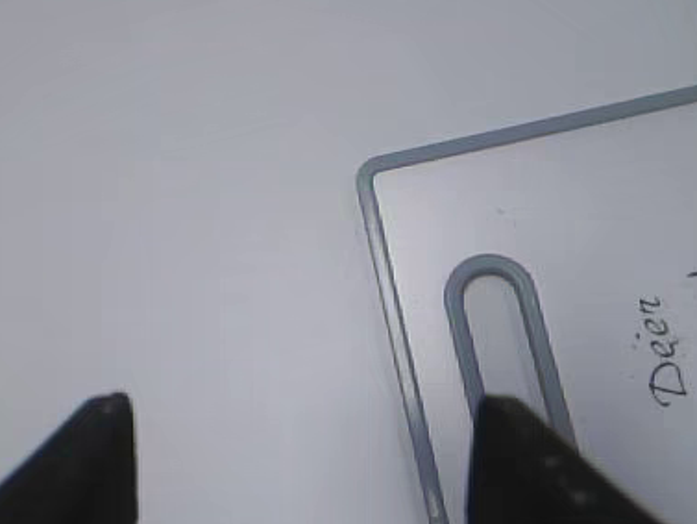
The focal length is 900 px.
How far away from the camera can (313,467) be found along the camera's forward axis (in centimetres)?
41.2

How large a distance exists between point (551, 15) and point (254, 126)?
150 millimetres

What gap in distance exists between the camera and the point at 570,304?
0.407 m

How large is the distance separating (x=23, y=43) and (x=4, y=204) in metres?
0.085

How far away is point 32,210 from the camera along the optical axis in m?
0.442

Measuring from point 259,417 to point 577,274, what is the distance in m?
0.156

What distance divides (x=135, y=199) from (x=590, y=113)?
0.217 meters

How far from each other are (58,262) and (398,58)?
0.193 m

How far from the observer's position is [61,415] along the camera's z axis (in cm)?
42.5

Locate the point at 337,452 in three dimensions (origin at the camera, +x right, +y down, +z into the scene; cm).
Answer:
(-0.5, 8.5, 41.2)

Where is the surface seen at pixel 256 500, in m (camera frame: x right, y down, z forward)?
(-0.042, 0.107, 0.412)

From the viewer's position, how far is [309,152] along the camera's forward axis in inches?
17.05

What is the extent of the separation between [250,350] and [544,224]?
0.145 m

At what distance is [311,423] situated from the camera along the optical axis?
0.415 meters

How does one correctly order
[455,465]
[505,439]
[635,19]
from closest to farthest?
1. [505,439]
2. [455,465]
3. [635,19]

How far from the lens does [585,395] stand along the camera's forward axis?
40.1 cm

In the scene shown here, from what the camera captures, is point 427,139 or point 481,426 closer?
point 481,426

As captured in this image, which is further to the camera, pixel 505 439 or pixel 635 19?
pixel 635 19

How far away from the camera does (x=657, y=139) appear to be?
414 millimetres

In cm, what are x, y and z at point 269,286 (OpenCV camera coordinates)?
(-3.7, 1.1, 42.6)

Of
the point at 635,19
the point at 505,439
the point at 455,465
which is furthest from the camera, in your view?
the point at 635,19

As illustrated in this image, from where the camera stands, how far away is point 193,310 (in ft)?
1.401

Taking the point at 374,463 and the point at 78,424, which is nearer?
the point at 78,424
